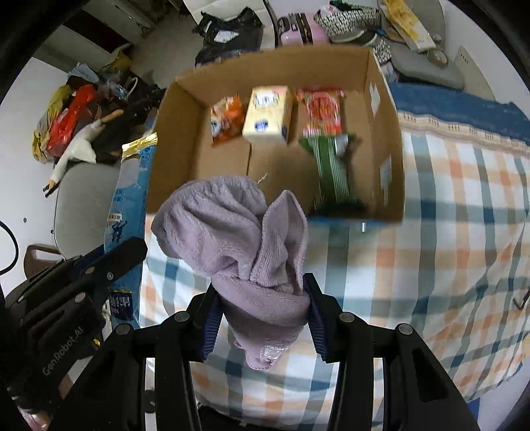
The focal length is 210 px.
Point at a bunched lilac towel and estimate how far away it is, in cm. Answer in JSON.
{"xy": [238, 232], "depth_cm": 9.4}
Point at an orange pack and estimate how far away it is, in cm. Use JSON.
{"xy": [225, 119], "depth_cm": 29.9}
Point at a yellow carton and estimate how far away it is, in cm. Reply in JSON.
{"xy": [268, 116], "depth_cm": 27.8}
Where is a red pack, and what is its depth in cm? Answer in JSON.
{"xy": [323, 113], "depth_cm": 26.5}
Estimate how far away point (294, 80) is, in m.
0.28
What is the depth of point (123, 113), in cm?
118.1
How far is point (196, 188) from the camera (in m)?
0.10
